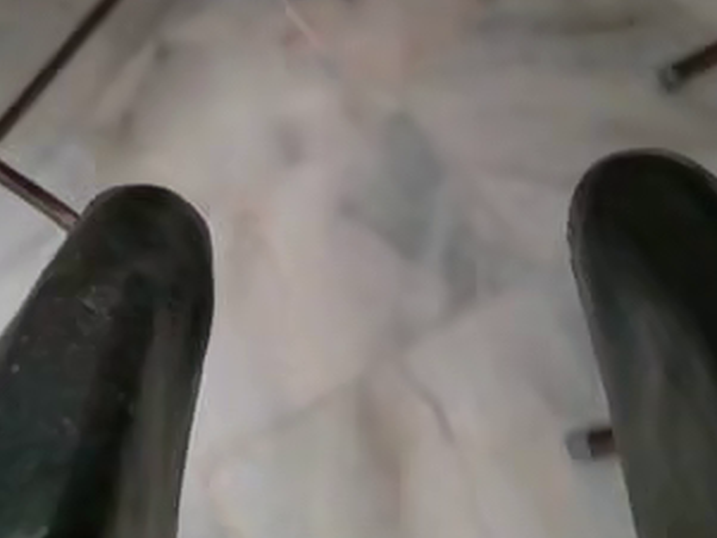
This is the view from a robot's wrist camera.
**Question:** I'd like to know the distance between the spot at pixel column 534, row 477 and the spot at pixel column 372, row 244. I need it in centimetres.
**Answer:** 29.2 cm

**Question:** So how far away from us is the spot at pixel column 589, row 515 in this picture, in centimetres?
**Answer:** 78.2 cm

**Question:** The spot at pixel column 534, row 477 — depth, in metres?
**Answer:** 0.808 m

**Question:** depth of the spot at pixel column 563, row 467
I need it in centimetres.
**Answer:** 80.6 cm

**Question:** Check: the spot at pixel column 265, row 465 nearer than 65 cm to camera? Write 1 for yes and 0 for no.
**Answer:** 0

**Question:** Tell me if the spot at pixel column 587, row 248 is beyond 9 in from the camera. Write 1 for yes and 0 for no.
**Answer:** 0

